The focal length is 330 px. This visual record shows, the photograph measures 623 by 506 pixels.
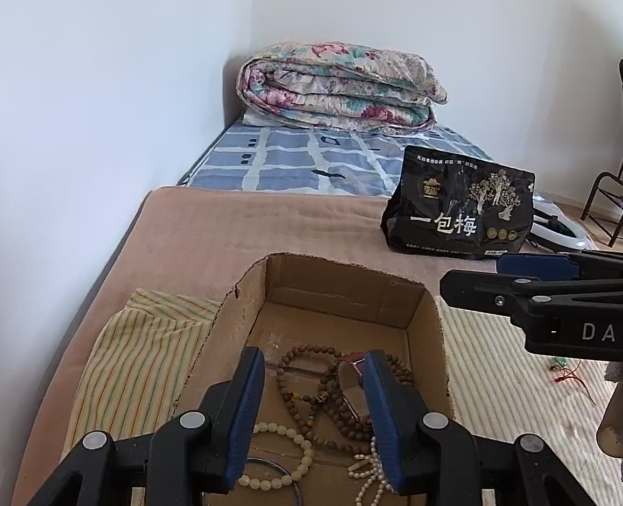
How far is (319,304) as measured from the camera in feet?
1.16

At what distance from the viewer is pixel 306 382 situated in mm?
281

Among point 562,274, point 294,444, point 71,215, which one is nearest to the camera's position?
point 562,274

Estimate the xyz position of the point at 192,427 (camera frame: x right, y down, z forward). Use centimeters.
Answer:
(-3.3, 4.8, 7.8)

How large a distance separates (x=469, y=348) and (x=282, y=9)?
5.285ft

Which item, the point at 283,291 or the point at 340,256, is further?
the point at 340,256

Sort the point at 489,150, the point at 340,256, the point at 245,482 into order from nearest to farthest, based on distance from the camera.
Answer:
the point at 245,482 < the point at 340,256 < the point at 489,150

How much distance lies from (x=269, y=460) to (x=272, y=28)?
1.67 metres

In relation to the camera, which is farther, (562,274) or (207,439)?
(562,274)

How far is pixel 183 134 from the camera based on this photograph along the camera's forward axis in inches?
27.31

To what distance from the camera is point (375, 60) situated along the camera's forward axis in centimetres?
103.0

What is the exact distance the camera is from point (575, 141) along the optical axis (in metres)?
1.62

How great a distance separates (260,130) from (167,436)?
1172 millimetres

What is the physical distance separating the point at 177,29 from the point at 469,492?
30.16 inches

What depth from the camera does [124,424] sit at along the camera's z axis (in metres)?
0.22

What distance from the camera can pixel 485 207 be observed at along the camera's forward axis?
47.0 cm

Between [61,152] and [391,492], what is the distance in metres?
0.46

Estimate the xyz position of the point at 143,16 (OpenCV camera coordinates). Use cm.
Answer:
(-26.3, -38.1, 37.5)

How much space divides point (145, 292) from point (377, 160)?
2.339ft

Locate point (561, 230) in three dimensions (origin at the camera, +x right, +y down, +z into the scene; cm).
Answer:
(58.2, -6.3, 61.3)

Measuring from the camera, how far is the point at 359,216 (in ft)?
1.89

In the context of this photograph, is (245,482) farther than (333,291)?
No

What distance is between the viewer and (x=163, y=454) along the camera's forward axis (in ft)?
0.23
